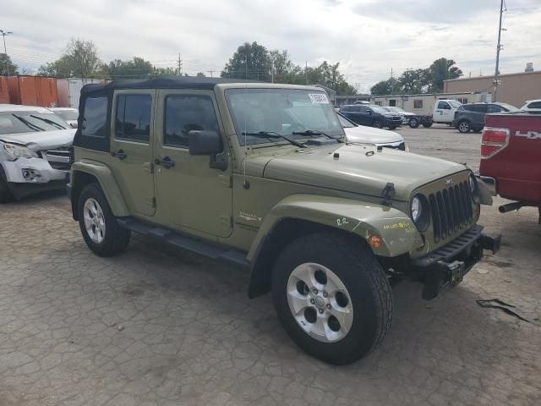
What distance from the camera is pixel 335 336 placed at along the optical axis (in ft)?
10.2

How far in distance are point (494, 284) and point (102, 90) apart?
4602 millimetres

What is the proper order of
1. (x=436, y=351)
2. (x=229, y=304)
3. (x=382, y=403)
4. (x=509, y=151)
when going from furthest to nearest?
(x=509, y=151) > (x=229, y=304) > (x=436, y=351) > (x=382, y=403)

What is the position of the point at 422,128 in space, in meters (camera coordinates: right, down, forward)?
(9.94, -4.90, 29.95)

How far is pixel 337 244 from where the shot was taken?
118 inches

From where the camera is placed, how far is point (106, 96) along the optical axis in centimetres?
507

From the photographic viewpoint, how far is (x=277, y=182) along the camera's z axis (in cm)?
349

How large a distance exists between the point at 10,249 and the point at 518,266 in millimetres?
5974

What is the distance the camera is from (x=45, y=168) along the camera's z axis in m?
7.89

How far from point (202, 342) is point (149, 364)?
1.47 ft

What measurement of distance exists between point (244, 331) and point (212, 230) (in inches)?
36.4

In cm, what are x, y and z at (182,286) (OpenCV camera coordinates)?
(-88, 83, 455)

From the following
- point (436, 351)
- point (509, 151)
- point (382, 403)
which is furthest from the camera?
point (509, 151)

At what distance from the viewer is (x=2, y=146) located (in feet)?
25.9

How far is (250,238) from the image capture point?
3.76 metres

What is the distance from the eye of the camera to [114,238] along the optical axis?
509 cm

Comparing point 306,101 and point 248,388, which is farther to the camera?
point 306,101

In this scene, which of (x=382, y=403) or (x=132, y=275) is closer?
(x=382, y=403)

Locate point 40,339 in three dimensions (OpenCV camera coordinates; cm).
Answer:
(-179, 106, 356)

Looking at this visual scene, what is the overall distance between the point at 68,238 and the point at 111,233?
4.77 ft

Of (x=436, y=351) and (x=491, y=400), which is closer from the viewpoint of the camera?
(x=491, y=400)

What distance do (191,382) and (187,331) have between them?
694mm

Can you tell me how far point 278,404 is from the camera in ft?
9.15
